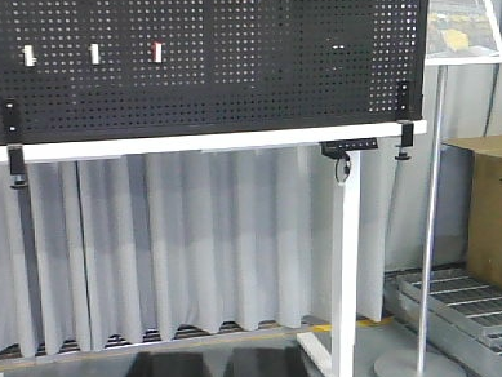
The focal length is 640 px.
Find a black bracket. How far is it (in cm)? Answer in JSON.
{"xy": [12, 116], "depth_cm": 128.6}
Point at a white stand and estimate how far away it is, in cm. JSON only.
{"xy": [401, 369], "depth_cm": 201.8}
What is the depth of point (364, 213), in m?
2.31
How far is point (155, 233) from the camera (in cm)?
211.4
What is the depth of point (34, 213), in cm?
200.1
